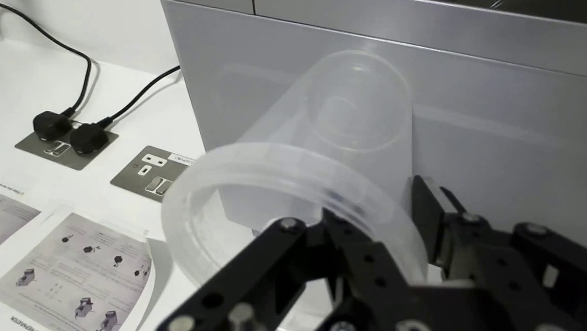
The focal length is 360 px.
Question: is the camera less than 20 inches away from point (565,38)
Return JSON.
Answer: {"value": true}

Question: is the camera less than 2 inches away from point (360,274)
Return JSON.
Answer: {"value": false}

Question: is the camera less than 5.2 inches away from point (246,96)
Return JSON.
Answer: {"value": false}

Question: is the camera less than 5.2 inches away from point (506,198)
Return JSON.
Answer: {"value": false}

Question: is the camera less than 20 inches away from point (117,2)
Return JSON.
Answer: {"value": false}

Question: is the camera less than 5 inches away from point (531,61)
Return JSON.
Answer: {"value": false}

